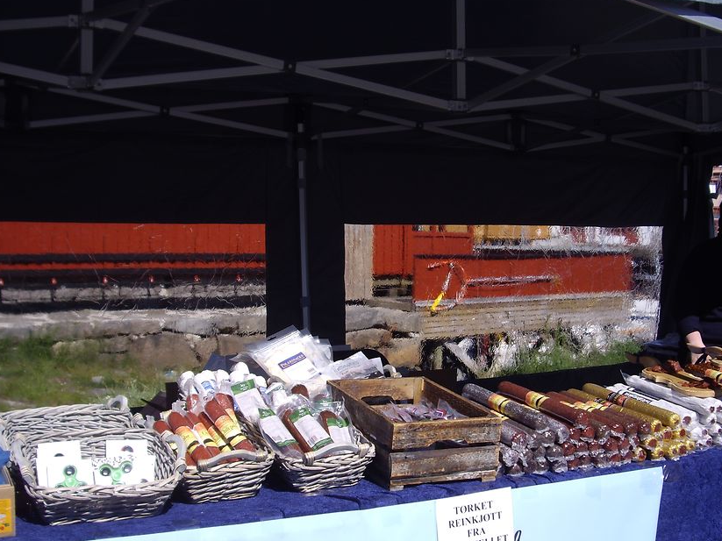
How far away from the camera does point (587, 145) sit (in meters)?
5.55

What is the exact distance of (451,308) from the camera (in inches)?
224

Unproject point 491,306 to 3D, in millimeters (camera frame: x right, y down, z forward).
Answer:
(992, 273, 5783)

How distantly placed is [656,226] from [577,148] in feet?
3.49

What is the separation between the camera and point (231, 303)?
4966 millimetres

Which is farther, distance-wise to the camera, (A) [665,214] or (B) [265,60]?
(A) [665,214]

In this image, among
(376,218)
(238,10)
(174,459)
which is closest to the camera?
(174,459)

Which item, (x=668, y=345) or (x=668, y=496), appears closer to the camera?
(x=668, y=496)

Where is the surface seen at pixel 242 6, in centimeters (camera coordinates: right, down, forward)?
(-54, -121, 355)

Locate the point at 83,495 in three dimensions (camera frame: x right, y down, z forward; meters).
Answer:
(-0.63, 0.51, 1.75)

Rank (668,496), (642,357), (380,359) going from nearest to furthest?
(668,496), (380,359), (642,357)

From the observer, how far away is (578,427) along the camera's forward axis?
225 cm

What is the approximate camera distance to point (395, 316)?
5.57 metres

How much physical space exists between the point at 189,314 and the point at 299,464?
10.4 ft

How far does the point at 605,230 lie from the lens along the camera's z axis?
5975 mm

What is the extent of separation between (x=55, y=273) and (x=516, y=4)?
2983 mm

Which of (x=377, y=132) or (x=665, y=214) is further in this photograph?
(x=665, y=214)

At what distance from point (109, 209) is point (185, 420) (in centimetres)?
257

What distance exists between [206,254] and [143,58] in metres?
1.48

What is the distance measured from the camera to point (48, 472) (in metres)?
1.82

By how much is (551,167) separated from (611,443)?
3574mm

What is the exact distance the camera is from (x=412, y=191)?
5.14 m

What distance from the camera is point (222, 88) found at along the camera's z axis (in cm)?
405
